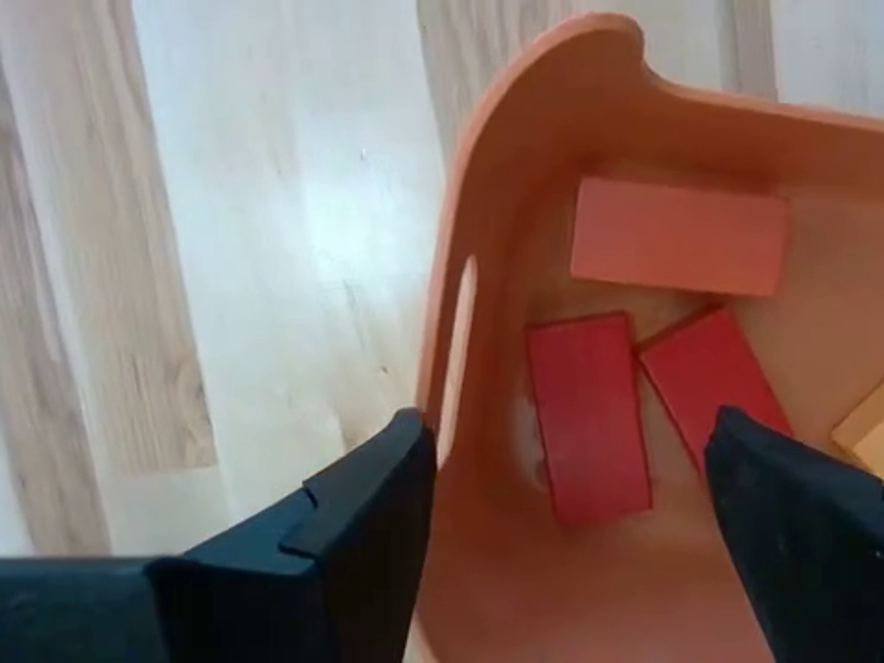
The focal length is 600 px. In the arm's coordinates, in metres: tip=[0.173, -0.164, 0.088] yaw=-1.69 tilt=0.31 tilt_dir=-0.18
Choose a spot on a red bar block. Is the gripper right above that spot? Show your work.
Red bar block: pixel (579, 350)
Where the gripper would land: (542, 388)
Error right in the image: about 0.012 m
Error up in the image: about 0.011 m
Image right, in the arm's axes = (cos(yaw), sin(yaw)) = (cos(-1.69), sin(-1.69)) = (-0.119, -0.993)
Image up, in the arm's axes = (-sin(yaw), cos(yaw)) = (0.993, -0.119)
Move = error right * image right + error up * image up = 0.012 * (-0.119, -0.993) + 0.011 * (0.993, -0.119) = (0.009, -0.013) m
Target = tip + move = (0.173, -0.164) + (0.009, -0.013) = (0.182, -0.177) m
Length of the move = sqrt(0.009^2 + (-0.013)^2) = 0.016 m
Lined up (within 0.02 m)? 0.016 < 0.02, so yes
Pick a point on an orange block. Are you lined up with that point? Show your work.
Orange block: pixel (678, 238)
Where the gripper would land: (542, 388)
Error right in the image: about 0.040 m
Error up in the image: about 0.045 m
Image right, in the arm's axes = (cos(yaw), sin(yaw)) = (cos(-1.69), sin(-1.69)) = (-0.119, -0.993)
Image up, in the arm's axes = (-sin(yaw), cos(yaw)) = (0.993, -0.119)
Move = error right * image right + error up * image up = 0.040 * (-0.119, -0.993) + 0.045 * (0.993, -0.119) = (0.040, -0.045) m
Target = tip + move = (0.173, -0.164) + (0.040, -0.045) = (0.213, -0.209) m
Length of the move = sqrt(0.040^2 + (-0.045)^2) = 0.060 m
Lined up (within 0.02 m)? 0.060 >= 0.02, so no
